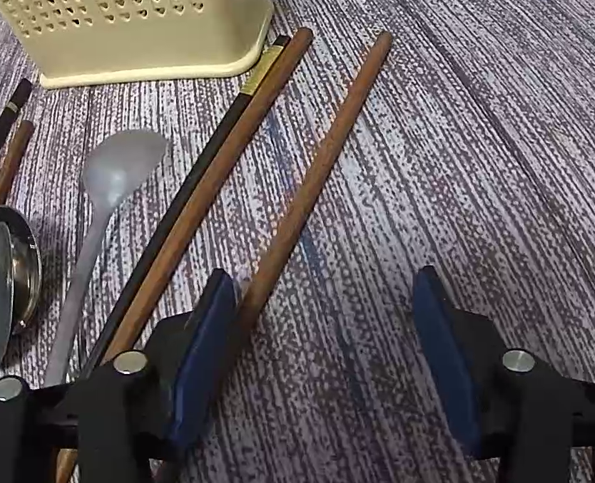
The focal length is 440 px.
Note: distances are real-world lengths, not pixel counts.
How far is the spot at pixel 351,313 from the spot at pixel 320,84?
~9.8 cm
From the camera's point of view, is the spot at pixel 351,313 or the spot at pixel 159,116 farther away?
the spot at pixel 159,116
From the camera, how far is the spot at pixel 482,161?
~14.6 cm
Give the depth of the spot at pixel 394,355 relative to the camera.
~12.1 cm
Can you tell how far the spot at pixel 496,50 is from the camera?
~17.1 cm
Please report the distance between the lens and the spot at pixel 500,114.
~15.5 cm
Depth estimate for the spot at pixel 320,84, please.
~17.5 cm
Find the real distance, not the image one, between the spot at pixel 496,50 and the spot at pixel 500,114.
~4.1 cm
